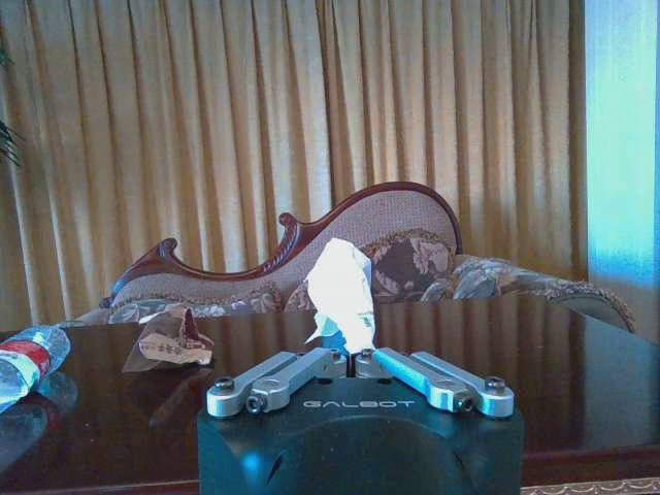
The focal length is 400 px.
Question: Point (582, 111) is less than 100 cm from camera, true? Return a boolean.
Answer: False

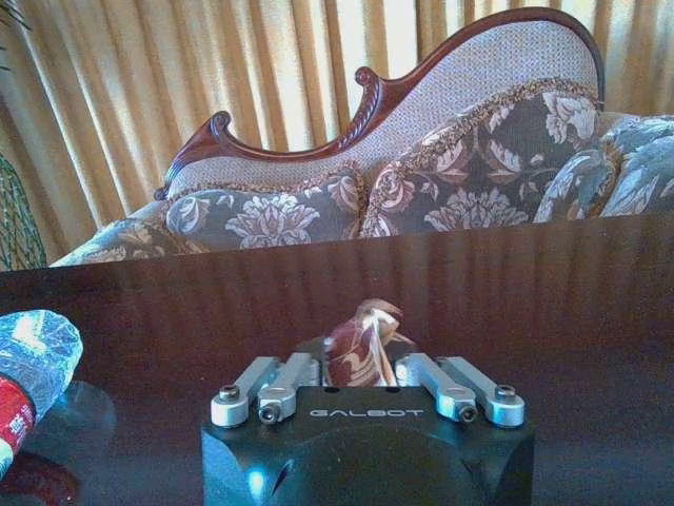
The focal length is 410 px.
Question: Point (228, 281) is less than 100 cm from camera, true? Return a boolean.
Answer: True

